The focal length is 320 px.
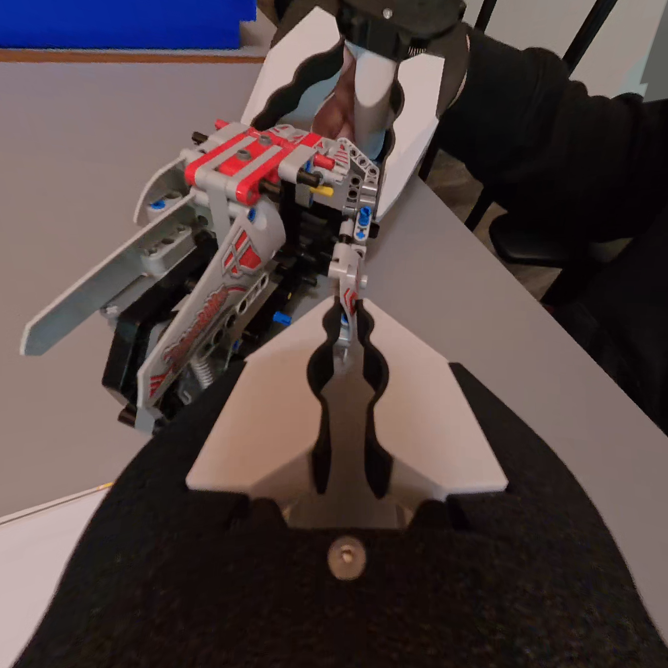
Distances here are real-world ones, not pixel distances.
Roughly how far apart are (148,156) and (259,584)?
304 millimetres

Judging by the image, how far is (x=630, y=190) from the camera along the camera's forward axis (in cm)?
29.3

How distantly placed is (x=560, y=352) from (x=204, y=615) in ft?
0.827

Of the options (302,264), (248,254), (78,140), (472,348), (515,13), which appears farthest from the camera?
(515,13)

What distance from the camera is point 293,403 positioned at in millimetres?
83

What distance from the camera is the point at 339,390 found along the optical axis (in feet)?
0.594

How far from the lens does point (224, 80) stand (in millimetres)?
340

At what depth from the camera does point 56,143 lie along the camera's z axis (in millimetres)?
250

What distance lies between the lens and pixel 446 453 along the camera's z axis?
0.227 feet

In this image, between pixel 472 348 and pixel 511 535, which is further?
pixel 472 348

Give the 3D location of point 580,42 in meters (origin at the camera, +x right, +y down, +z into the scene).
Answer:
(0.367, -0.431, 0.463)

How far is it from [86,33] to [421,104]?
1.152 feet

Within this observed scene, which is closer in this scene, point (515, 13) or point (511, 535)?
point (511, 535)

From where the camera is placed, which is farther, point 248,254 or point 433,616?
point 248,254

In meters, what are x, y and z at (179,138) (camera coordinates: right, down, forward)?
(-0.127, -0.163, 0.278)

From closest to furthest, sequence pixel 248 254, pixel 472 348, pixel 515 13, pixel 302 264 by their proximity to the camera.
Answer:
pixel 248 254
pixel 302 264
pixel 472 348
pixel 515 13

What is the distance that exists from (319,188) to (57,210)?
0.189m

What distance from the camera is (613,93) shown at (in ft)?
5.734

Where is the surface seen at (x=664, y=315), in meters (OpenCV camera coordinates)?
(0.224, -0.012, 0.208)

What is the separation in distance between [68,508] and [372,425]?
0.139 meters

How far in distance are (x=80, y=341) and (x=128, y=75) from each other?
0.948 ft

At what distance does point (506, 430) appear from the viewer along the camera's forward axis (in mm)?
74

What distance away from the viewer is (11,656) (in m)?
0.113
